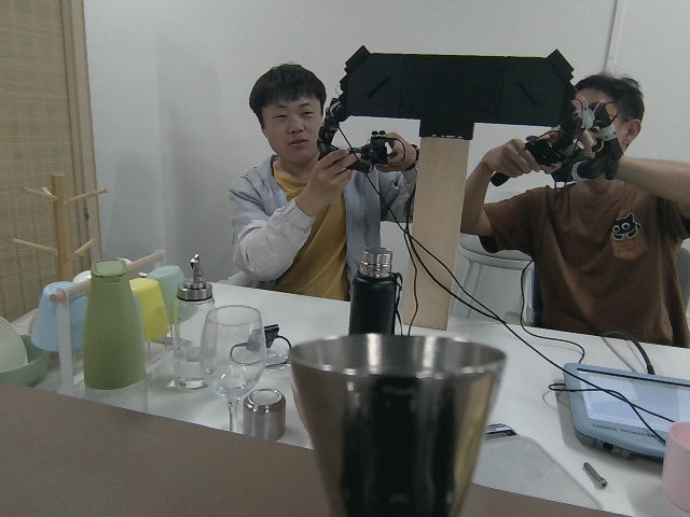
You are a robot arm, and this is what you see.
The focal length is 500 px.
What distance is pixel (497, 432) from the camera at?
It's roughly 0.672 m from the lens.
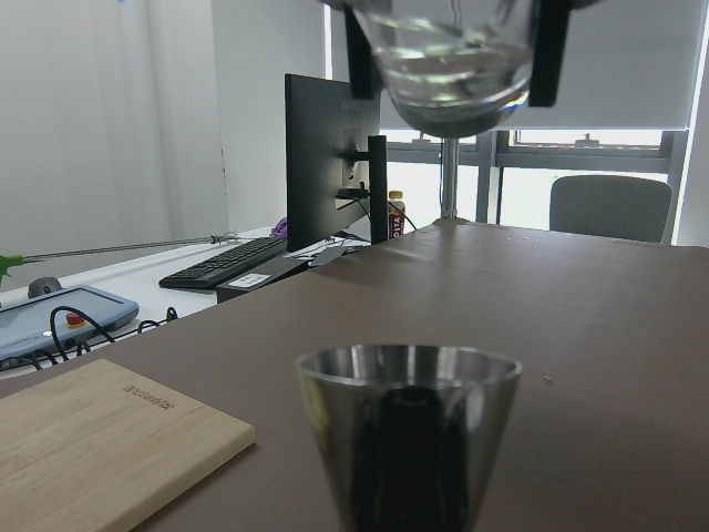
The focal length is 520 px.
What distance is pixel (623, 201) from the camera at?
It's roughly 2.035 m from the lens.
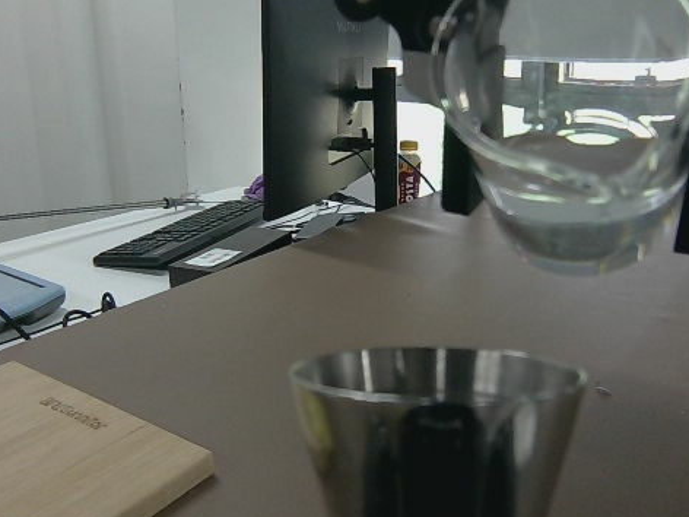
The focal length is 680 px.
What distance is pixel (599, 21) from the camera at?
It's roughly 0.111 m from the lens.
